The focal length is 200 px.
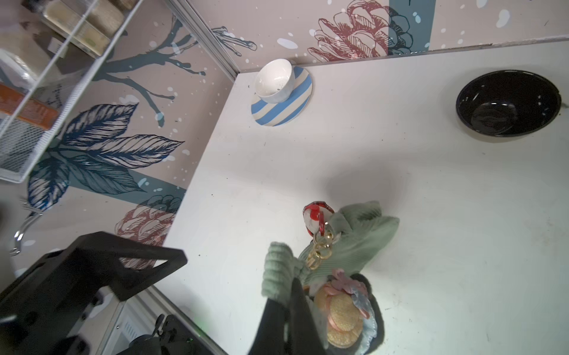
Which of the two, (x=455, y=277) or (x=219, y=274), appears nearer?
(x=455, y=277)

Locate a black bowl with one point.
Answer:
(507, 102)

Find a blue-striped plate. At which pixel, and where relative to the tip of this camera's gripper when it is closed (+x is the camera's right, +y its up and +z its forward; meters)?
[292, 107], offset (0.020, 0.229, 0.465)

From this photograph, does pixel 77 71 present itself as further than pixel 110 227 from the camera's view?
No

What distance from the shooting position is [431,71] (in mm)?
430

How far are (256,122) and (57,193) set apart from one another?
50.0 centimetres

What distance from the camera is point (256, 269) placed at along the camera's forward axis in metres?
0.45

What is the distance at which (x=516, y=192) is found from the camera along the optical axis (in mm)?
307

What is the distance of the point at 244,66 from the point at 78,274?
29.12 inches

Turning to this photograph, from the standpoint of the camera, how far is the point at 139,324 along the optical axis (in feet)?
1.76

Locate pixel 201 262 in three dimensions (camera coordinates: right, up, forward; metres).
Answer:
(-0.222, -0.215, 0.525)

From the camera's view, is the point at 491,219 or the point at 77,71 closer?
the point at 491,219

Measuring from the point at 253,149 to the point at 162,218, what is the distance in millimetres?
393

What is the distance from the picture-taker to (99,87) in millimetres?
487

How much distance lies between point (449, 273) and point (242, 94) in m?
0.68

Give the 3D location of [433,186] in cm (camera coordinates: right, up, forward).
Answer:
(26.4, -1.9, 35.7)

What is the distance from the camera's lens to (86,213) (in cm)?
51.0

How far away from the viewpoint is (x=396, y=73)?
464 millimetres

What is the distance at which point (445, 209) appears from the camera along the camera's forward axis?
0.34m

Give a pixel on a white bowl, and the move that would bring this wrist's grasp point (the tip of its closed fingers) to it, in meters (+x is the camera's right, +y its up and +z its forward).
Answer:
(274, 80), offset (-0.031, 0.307, 0.483)
